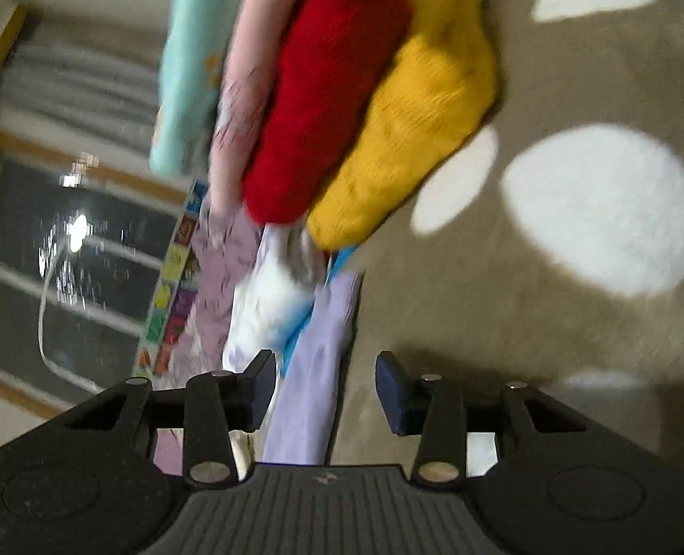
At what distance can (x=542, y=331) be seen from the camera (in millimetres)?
107

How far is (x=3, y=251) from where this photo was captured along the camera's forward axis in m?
1.577

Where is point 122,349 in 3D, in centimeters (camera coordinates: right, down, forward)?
(-113.6, 38.1, 178.3)

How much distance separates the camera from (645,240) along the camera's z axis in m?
0.081

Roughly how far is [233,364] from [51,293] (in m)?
1.847

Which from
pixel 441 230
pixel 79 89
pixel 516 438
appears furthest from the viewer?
pixel 79 89

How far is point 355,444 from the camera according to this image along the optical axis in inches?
7.19

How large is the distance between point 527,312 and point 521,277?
13mm

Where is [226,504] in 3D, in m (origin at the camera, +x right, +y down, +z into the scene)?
(-0.017, 0.034, 0.049)

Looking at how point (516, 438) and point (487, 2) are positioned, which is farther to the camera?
point (487, 2)

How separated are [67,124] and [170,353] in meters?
1.298

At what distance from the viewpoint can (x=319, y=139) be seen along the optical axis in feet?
0.739

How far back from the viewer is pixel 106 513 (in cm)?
4.1

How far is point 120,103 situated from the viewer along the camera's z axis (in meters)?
1.542

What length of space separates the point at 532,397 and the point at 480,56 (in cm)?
16.3

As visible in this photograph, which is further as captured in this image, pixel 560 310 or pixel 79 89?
pixel 79 89

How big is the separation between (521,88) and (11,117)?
2.410 meters

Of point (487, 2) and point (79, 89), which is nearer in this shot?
point (487, 2)

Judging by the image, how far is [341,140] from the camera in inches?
8.99

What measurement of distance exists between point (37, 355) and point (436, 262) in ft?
7.683

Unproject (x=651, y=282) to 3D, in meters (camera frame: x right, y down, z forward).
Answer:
(0.079, 0.002, 0.076)

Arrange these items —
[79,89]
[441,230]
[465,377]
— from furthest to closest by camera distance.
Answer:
[79,89] → [441,230] → [465,377]

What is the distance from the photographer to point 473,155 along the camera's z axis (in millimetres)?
167
